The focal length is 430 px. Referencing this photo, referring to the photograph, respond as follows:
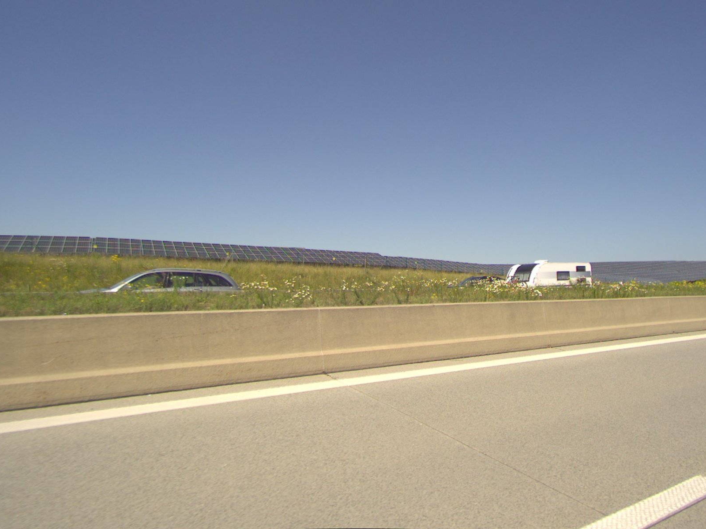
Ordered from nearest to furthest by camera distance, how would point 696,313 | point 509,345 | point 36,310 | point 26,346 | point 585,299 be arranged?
point 26,346 < point 36,310 < point 509,345 < point 585,299 < point 696,313

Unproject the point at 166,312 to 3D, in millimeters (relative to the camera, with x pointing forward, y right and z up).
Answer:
(5364, -2289, -570)

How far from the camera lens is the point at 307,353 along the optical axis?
20.1ft

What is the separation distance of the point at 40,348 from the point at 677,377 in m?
8.02

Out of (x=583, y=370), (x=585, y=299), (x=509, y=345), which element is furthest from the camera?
(x=585, y=299)

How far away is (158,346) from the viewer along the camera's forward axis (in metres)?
5.25

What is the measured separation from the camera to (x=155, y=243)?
47.5 metres

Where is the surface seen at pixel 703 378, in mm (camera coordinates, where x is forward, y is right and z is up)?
(6004, 4933, -1547)

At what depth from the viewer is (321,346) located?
249 inches

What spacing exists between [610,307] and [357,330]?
6867 mm

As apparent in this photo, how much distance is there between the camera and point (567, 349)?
8.03 meters

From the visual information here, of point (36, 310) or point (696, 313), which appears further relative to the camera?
point (696, 313)

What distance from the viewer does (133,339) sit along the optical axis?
5.15 meters

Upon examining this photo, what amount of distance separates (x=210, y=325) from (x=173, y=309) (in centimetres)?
48

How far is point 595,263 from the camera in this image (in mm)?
31387

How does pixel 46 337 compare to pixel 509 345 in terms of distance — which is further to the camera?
pixel 509 345

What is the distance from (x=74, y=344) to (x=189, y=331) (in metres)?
1.21

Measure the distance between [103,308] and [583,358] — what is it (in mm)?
7230

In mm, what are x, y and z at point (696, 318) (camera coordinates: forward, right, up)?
(11932, 9587, -1445)

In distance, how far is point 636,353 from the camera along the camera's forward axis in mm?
7717

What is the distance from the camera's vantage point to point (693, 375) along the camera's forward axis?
612 centimetres

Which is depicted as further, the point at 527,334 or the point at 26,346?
the point at 527,334

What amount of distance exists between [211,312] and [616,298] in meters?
9.31
